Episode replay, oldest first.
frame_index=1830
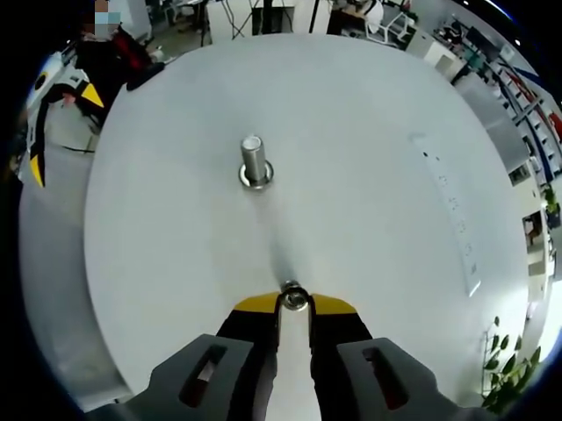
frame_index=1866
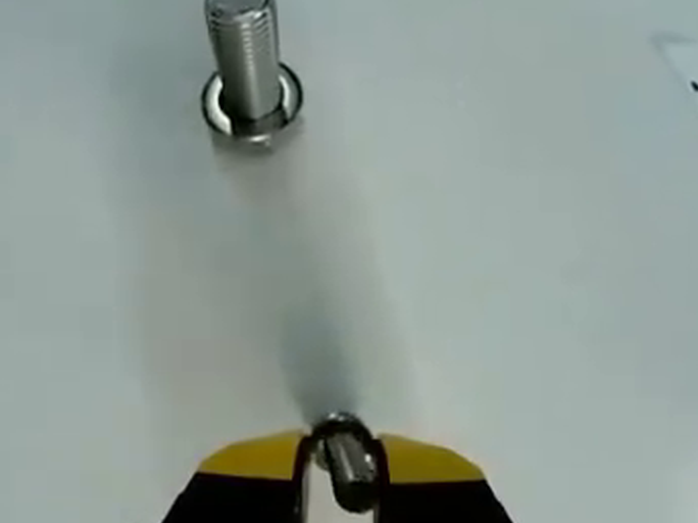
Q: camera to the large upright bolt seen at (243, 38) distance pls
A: Approximately 3.9 inches.
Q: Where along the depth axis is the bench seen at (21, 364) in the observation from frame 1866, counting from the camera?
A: Roughly 5.0 inches.
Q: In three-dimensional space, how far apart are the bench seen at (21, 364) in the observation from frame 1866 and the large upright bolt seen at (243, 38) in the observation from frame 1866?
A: approx 5.5 inches
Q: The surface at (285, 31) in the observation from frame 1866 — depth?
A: Its depth is about 6.6 inches.
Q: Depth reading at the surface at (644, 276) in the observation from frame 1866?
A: Its depth is about 6.4 inches.
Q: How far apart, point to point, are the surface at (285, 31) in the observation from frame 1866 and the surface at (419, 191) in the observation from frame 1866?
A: Roughly 3.6 inches in a straight line.
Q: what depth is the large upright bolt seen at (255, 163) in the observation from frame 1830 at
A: Estimated at 6.0 inches.
